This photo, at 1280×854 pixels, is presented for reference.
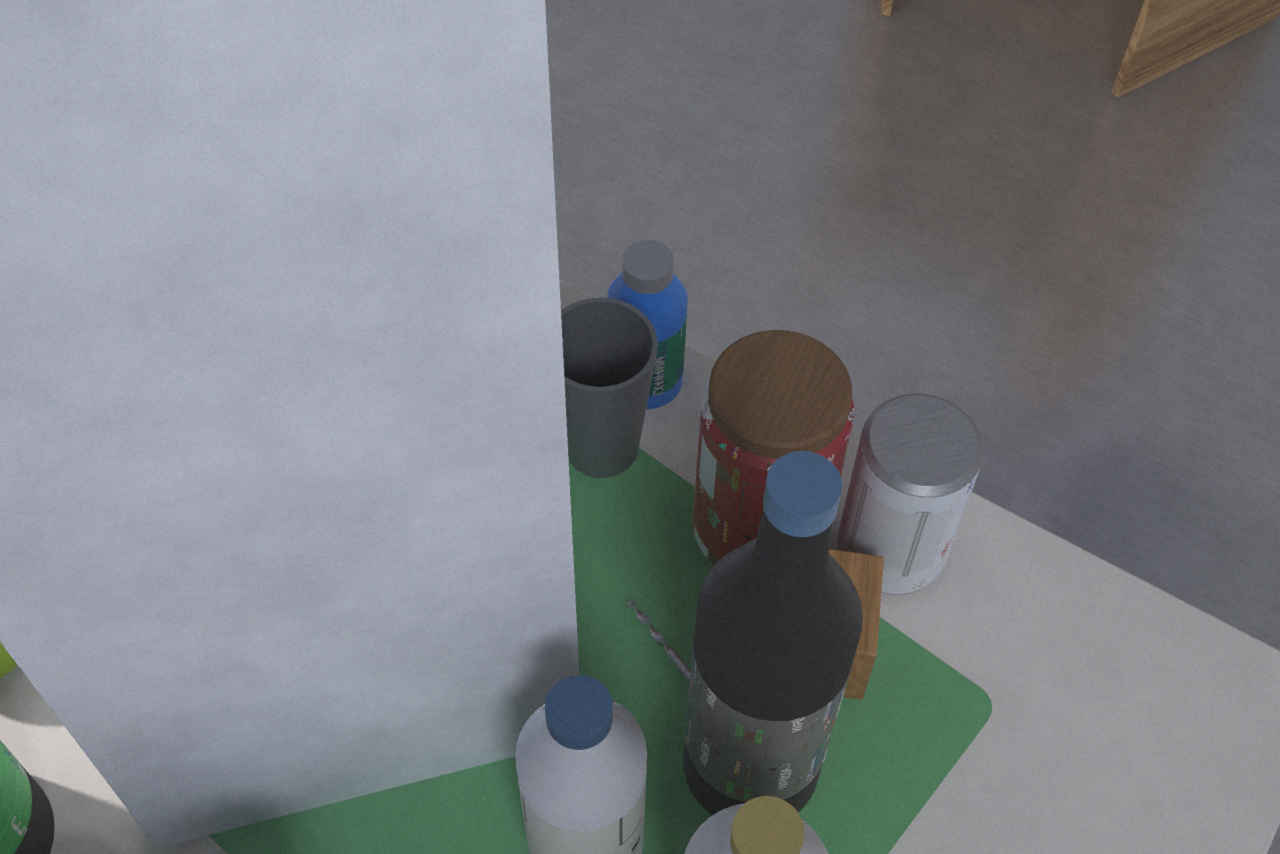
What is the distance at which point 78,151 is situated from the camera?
437 millimetres

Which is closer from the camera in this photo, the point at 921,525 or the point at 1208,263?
the point at 921,525

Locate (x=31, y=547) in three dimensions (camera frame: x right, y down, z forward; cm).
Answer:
(-22.5, 4.5, 58.8)

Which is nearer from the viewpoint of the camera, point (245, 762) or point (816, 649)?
point (816, 649)

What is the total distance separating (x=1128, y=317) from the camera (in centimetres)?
223.2

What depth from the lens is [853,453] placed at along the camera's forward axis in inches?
39.21

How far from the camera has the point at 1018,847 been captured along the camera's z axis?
860 millimetres

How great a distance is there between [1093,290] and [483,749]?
1616 mm

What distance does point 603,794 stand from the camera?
728mm

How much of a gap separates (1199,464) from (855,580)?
1373 mm

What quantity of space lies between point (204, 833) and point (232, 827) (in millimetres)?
15

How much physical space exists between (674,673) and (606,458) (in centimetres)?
13.7

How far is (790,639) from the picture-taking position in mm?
690

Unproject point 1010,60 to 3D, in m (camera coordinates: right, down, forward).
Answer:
(0.583, -0.577, 2.505)

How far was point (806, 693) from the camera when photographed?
0.713m

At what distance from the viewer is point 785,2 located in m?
2.571

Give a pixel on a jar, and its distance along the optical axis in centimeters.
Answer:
[762, 424], 82.3 centimeters

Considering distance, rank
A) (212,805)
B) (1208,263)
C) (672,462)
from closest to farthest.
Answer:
(212,805) → (672,462) → (1208,263)
